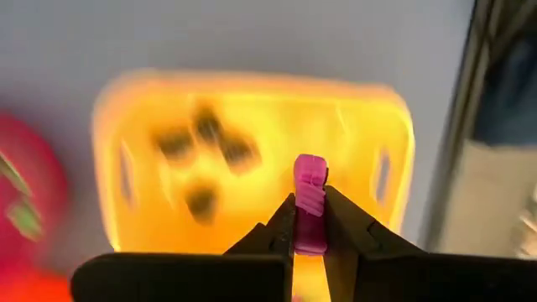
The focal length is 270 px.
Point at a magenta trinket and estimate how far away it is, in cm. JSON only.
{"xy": [310, 201], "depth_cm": 9.3}
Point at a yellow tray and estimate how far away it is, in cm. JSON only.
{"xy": [251, 126], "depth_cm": 18.5}
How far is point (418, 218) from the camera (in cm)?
23.5
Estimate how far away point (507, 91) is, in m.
0.212
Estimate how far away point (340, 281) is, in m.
0.069
